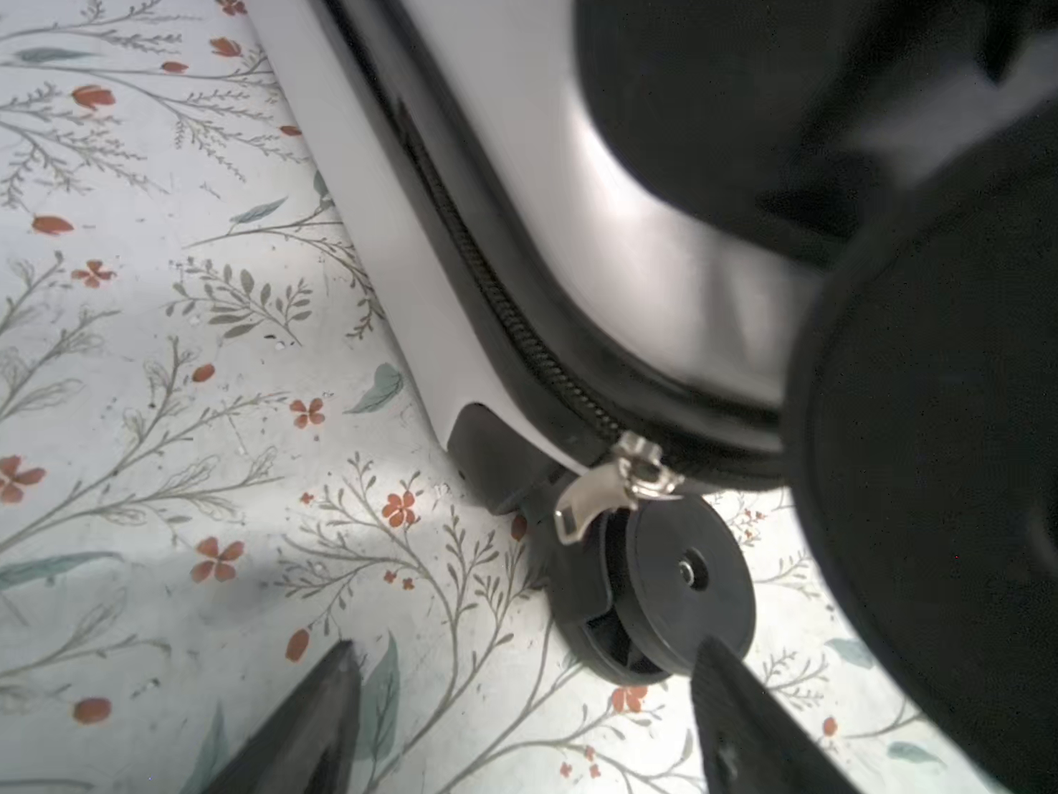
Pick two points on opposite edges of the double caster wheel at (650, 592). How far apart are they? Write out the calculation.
Actual size ≈ 6.8 cm
Edge pixels: (557, 623), (744, 562)
Apparent size = √((744 - 557)² + (623 - 562)²) = 197 px
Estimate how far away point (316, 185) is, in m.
0.238
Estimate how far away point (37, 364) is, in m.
0.161
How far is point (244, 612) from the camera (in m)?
0.149
